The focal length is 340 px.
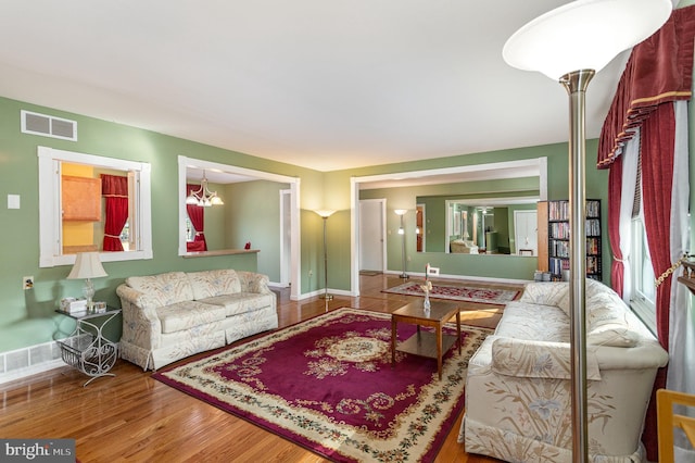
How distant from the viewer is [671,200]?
1.63 metres

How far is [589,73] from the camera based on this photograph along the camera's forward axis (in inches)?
37.4

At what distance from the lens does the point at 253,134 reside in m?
4.21

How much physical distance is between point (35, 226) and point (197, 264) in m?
1.70

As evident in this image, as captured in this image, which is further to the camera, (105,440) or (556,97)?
(556,97)

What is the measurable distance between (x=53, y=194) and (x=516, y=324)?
14.9 ft

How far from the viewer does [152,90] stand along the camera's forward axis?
2.91 m

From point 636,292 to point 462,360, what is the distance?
1.81 m

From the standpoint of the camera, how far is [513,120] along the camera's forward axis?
3.80 meters

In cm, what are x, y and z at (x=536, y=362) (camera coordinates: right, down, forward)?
(100, 69, 181)

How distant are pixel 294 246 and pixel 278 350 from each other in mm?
2874

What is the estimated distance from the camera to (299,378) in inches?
116

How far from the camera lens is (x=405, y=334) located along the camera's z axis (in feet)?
13.7

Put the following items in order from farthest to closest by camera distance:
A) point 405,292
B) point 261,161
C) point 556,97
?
1. point 405,292
2. point 261,161
3. point 556,97

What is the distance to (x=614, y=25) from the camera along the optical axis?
824 mm

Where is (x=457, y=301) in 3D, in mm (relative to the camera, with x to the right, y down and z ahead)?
(1917, 1218, 5957)

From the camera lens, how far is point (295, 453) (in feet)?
6.58

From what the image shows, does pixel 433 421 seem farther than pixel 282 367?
No

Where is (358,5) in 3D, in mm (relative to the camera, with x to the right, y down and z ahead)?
(61, -1205, 1832)

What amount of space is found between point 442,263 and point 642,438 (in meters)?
6.88

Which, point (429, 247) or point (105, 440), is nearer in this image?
point (105, 440)

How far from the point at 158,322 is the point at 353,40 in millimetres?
2952

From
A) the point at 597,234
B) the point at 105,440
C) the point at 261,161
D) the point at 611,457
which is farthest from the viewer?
the point at 261,161
